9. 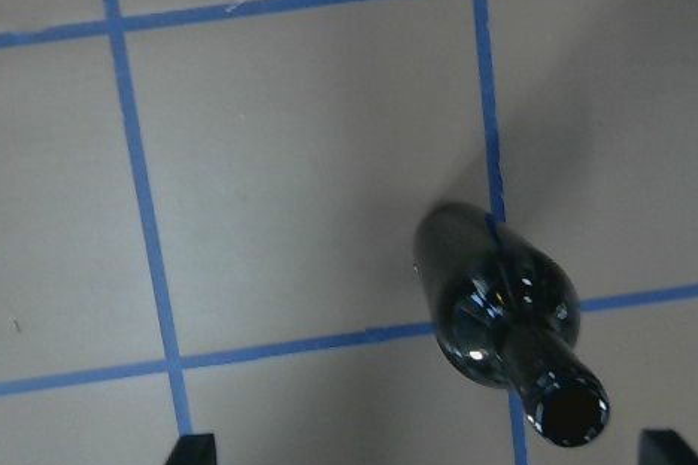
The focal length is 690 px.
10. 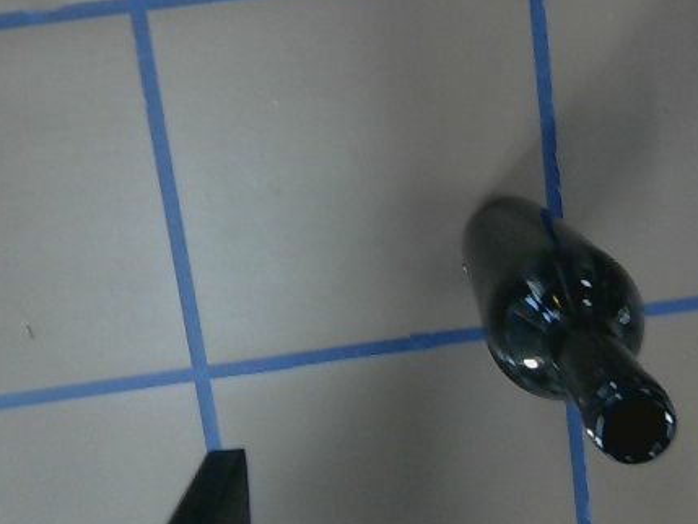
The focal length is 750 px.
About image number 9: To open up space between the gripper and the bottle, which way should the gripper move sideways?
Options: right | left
left
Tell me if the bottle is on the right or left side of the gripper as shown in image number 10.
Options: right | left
right
